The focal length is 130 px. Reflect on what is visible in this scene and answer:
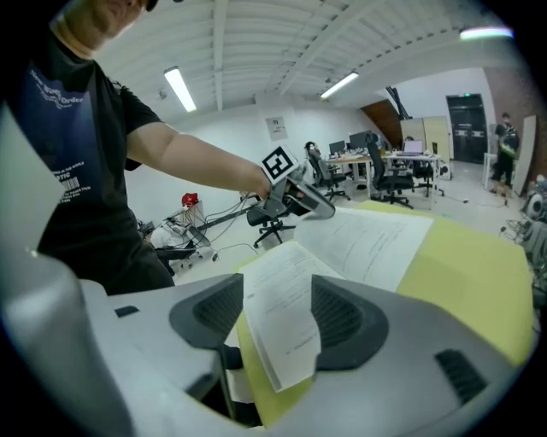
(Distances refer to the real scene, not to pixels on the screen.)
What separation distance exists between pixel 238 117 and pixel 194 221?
290.5 centimetres

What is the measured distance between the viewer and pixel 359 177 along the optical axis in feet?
11.31

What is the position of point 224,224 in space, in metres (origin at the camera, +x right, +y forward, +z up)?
(-1.276, 3.114, -0.294)

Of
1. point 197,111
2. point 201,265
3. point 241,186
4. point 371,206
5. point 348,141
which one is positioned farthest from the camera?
point 348,141

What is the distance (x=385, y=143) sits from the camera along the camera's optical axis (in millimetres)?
4560

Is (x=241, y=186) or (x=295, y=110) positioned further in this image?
(x=295, y=110)

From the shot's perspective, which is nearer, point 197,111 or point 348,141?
point 197,111

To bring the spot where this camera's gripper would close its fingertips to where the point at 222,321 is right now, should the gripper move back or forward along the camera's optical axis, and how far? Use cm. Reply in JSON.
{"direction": "back", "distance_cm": 5.0}

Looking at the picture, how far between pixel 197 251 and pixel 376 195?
342.0 cm

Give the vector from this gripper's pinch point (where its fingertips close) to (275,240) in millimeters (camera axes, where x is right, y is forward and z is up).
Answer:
(18, 1741, -341)

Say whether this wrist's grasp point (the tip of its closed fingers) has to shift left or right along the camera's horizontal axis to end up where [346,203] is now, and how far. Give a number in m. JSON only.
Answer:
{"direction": "right", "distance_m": 1.386}

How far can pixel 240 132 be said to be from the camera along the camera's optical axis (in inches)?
112.52

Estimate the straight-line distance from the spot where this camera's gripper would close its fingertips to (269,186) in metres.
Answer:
0.21

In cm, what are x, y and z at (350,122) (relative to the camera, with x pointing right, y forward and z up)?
(281.2, 376.3, 337.1)

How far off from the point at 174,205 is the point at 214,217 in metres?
1.09

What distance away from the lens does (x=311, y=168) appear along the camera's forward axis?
11.996 feet

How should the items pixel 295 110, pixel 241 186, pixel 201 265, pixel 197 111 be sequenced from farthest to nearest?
1. pixel 295 110
2. pixel 197 111
3. pixel 201 265
4. pixel 241 186

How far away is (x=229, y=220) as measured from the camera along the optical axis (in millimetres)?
3333

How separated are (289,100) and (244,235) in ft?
12.39

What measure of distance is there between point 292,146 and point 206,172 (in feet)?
11.69

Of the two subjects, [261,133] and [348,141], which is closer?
[261,133]

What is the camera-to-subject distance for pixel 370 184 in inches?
82.63

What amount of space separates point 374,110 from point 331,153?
3.21 m

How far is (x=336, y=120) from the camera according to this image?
3.57 metres

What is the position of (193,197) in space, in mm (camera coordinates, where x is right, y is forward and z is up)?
(-1955, 2784, 378)

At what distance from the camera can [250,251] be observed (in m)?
1.76

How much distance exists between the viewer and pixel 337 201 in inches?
97.57
